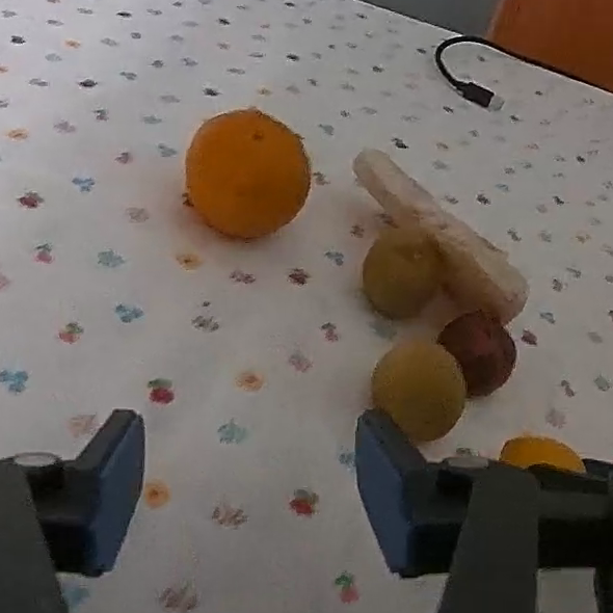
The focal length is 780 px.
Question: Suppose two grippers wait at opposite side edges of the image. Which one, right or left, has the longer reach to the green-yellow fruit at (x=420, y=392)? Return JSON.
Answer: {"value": "left"}

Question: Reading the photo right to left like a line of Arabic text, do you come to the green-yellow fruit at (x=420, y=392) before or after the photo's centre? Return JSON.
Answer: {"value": "before"}

